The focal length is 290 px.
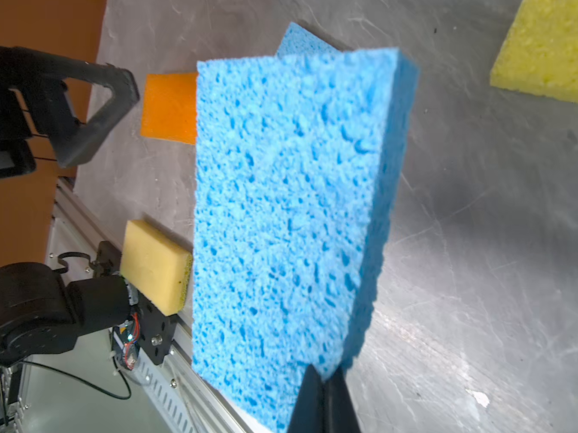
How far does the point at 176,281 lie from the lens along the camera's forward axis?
34.6 centimetres

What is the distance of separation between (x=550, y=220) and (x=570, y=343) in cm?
6.5

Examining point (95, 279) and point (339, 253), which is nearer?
point (339, 253)

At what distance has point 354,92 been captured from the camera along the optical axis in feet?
0.228

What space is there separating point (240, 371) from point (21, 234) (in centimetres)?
68.7

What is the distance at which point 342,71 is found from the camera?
7.1cm

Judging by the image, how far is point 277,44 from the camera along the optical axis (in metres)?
0.272

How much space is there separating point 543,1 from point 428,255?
0.149 m

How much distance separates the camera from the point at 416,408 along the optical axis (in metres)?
0.197

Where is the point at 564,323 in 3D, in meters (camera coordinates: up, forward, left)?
(-0.057, 0.146, -0.156)

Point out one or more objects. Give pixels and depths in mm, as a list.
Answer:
- blue sponge [291, 213]: 86 mm

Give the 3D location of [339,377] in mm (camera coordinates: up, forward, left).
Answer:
(-44, 84, -15)

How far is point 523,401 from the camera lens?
0.158m

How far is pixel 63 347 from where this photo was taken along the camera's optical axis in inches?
13.79

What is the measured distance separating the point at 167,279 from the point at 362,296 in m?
0.314

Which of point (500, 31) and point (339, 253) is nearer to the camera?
point (339, 253)

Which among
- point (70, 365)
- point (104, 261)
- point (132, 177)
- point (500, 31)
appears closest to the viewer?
point (500, 31)

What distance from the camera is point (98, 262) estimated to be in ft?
1.551
